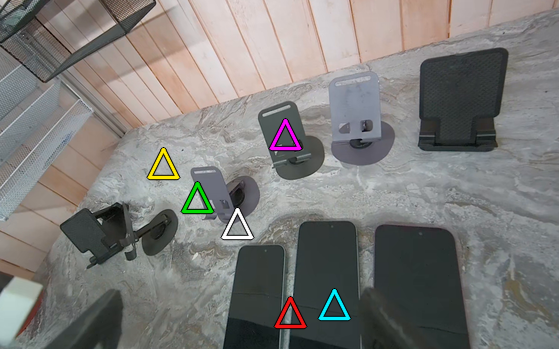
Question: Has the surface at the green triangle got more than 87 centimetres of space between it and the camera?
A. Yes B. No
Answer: B

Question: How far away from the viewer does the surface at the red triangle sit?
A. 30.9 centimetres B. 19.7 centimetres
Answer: A

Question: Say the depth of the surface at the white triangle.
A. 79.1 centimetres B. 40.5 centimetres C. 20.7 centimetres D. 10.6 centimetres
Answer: B

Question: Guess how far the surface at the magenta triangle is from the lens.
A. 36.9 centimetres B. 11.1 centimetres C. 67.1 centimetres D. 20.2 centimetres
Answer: A

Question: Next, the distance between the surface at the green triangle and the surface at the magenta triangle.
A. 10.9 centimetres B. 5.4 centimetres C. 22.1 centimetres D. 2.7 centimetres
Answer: C

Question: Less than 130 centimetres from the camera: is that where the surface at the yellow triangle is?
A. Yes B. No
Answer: A

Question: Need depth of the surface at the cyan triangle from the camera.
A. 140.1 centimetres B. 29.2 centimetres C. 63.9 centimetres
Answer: B

